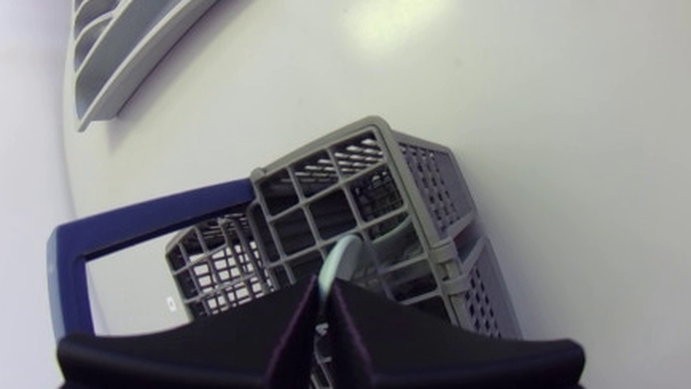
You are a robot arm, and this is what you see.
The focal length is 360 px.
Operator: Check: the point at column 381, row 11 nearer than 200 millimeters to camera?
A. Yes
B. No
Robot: B. No
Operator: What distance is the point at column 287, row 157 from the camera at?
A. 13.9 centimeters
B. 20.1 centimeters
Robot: A. 13.9 centimeters
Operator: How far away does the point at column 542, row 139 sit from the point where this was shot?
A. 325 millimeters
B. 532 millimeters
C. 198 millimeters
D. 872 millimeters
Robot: C. 198 millimeters
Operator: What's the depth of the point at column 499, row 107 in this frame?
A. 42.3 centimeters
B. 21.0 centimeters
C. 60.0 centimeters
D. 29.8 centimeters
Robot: B. 21.0 centimeters
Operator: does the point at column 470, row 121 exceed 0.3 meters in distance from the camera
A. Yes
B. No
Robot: B. No
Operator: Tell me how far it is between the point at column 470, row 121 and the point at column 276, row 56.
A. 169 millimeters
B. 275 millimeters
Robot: A. 169 millimeters
